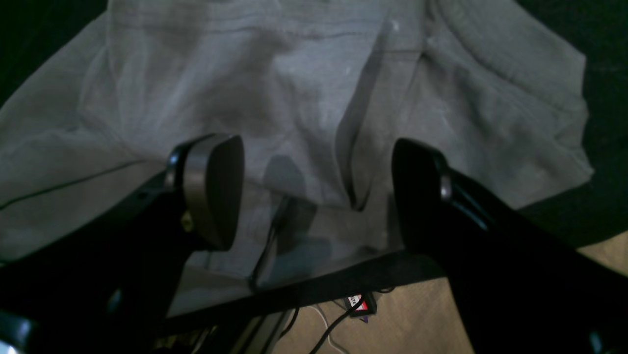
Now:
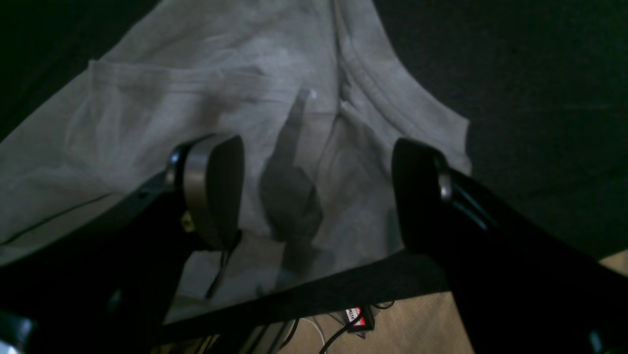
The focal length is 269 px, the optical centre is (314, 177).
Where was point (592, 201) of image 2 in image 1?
[604, 174]
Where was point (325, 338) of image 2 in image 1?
[327, 323]
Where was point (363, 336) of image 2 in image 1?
[365, 320]
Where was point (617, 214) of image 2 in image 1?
out of view
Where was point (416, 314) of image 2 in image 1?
[417, 296]
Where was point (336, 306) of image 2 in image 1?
[329, 296]
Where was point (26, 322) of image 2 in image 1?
on the gripper
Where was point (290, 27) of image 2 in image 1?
out of view
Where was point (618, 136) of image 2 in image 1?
out of view
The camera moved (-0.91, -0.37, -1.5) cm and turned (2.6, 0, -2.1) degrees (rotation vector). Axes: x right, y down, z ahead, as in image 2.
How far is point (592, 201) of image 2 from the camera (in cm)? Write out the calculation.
In image 1: (604, 174)
Lens distortion: small
With the camera's turn undone = (604, 174) rotated by (-2.6, 0, 2.1) degrees = (604, 197)
Parallax in x = 604 - 592 = 12 px
Pixels from centre = 604 - 314 = 290 px
Depth = (focal length * move right - pixels from centre * move ahead) / parallax = (269 * (-0.91) - 290 * (-1.5)) / 12 = (-244.79 - (-435)) / 12 = 190.21 / 12 = 15.9 cm
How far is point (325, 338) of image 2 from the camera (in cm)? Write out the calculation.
In image 1: (327, 323)
Lens distortion: small
With the camera's turn undone = (327, 323) rotated by (-2.6, 0, 2.1) degrees = (322, 340)
Parallax in x = 322 - 325 = -3 px, too small to triangulate
Depth: about 99.1 cm
